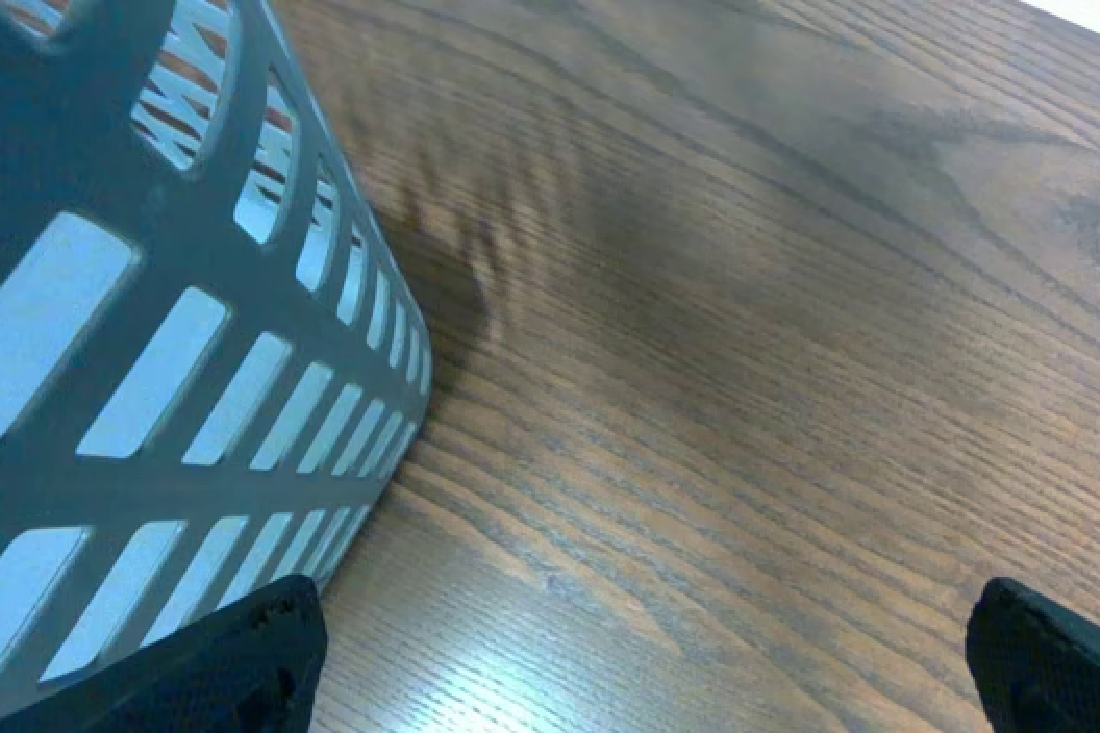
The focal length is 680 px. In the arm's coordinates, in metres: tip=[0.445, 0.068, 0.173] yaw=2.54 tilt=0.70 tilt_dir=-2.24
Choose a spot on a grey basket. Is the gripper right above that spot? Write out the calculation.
Grey basket: at (203, 352)
Going straight down, the gripper lands at: (615, 571)
Error right in the picture ~ -0.065 m
Error up in the picture ~ 0.037 m
Picture right, in the arm's axes = (cos(yaw), sin(yaw)) = (cos(2.54), sin(2.54)) = (-0.824, 0.566)
Picture up, in the arm's axes = (-sin(yaw), cos(yaw)) = (-0.566, -0.824)
Move = error right * picture right + error up * picture up = -0.065 * (-0.824, 0.566) + 0.037 * (-0.566, -0.824) = (0.033, -0.067) m
New position = tip + move = (0.445, 0.068) + (0.033, -0.067) = (0.478, 0.001) m
Length of the move = sqrt(0.033**2 + (-0.067)**2) = 0.075 m
Lined up (within 0.02 m)? 0.075 >= 0.02, so no
